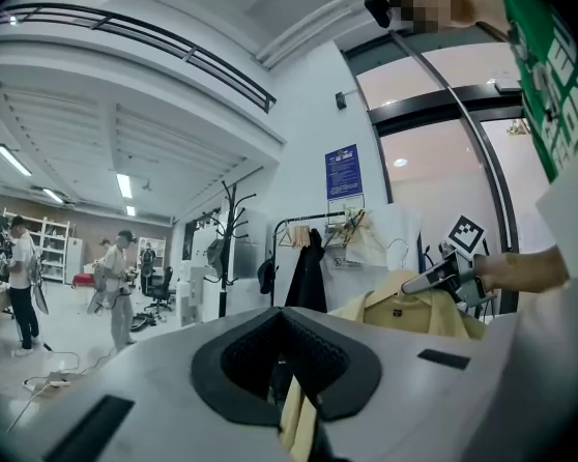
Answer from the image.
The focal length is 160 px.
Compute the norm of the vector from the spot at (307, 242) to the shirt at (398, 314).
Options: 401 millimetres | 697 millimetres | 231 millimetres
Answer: 697 millimetres
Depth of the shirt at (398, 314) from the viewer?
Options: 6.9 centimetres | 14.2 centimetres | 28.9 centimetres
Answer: 28.9 centimetres
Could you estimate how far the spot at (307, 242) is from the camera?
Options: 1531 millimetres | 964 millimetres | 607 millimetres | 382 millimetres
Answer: 964 millimetres
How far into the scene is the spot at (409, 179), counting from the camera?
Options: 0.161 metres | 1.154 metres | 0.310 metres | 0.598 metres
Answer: 1.154 metres
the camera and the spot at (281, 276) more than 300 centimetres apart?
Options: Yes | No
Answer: No
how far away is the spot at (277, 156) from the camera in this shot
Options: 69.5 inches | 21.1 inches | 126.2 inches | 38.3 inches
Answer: 69.5 inches
